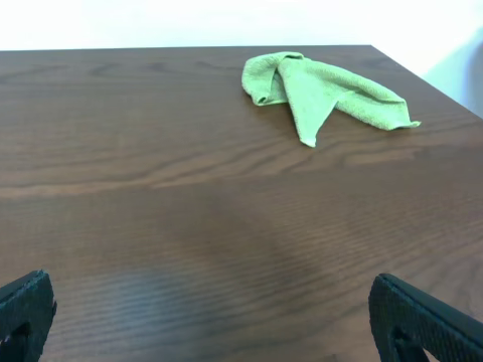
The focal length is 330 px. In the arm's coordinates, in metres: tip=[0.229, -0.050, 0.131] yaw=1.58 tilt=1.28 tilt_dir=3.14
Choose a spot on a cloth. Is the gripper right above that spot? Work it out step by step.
Cloth: at (285, 78)
Where the gripper would land: below the picture
Offset right in the picture ≈ 0.106 m
Offset up in the picture ≈ 0.368 m
Picture right, in the arm's axes = (cos(yaw), sin(yaw)) = (cos(1.58), sin(1.58)) = (-0.009, 1.000)
Picture up, in the arm's axes = (-sin(yaw), cos(yaw)) = (-1.000, -0.009)
Move = offset right * picture right + offset up * picture up = 0.106 * (-0.009, 1.000) + 0.368 * (-1.000, -0.009) = (-0.369, 0.103) m
Goal = tip + move = (0.229, -0.050) + (-0.369, 0.103) = (-0.140, 0.053) m
Distance to move = sqrt((-0.369)^2 + 0.103^2) = 0.383 m
Lined up (within 0.02 m)? 0.383 >= 0.02, so no
